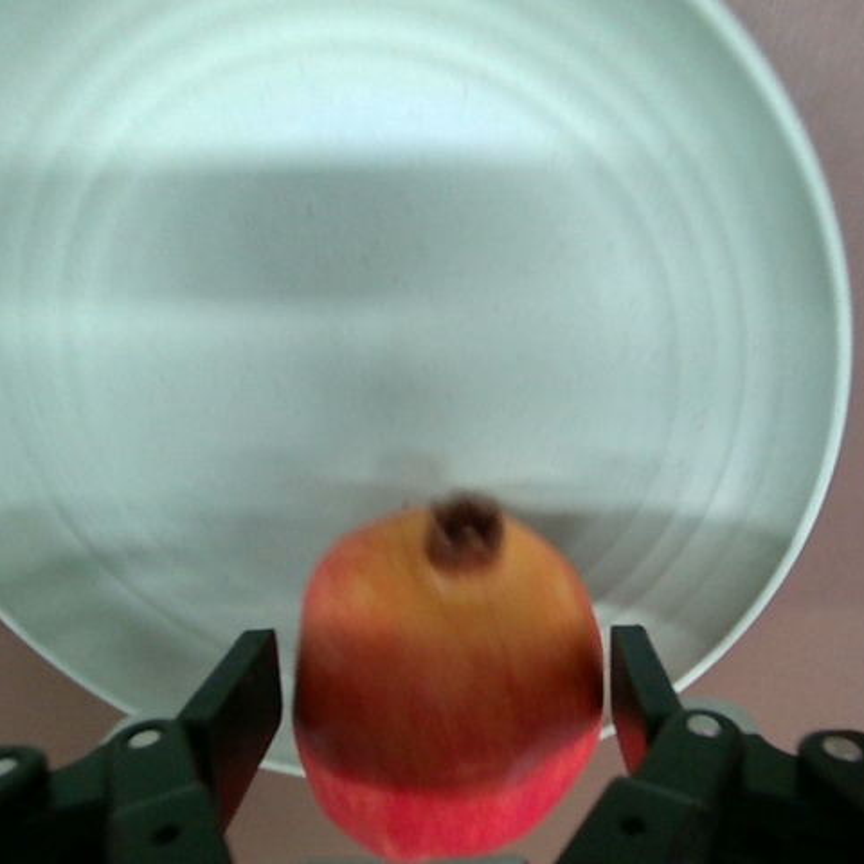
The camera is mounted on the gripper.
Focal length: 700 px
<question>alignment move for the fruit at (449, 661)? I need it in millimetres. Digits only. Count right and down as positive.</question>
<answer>(2, -19)</answer>
